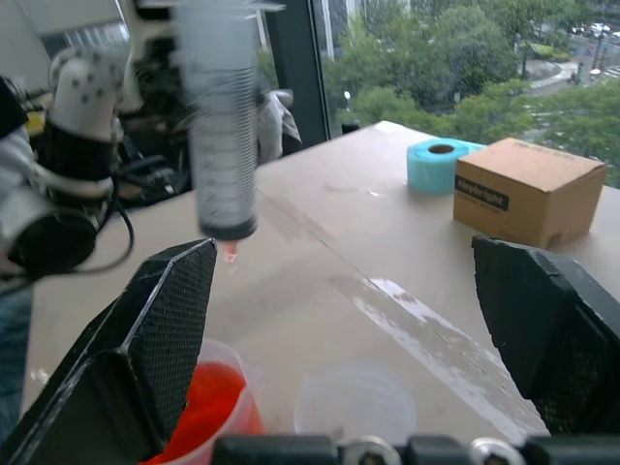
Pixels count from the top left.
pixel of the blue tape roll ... (442,162)
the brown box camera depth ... 0.400 metres
